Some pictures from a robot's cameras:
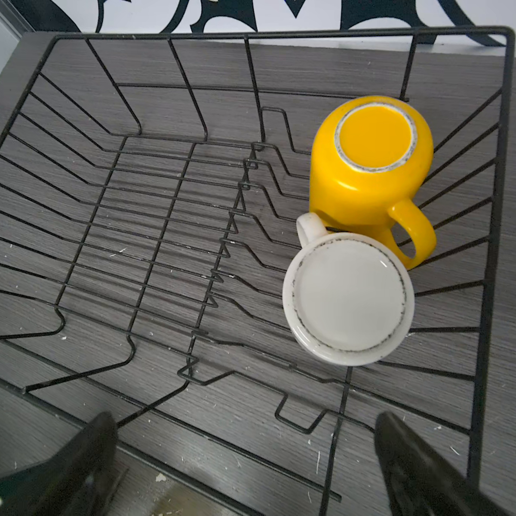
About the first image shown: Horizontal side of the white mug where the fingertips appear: left
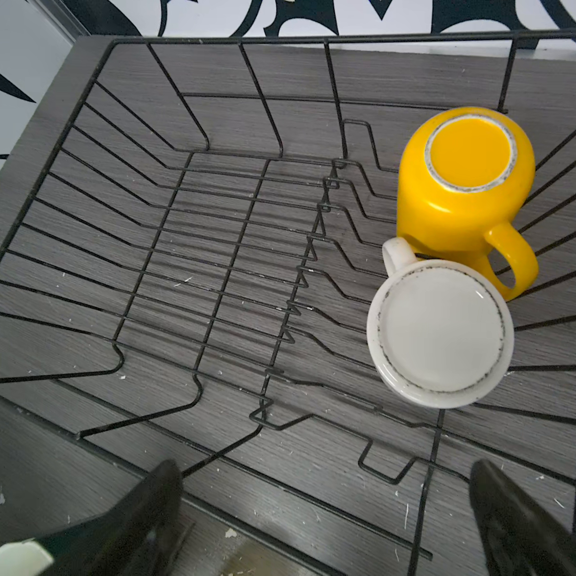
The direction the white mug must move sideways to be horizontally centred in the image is left.
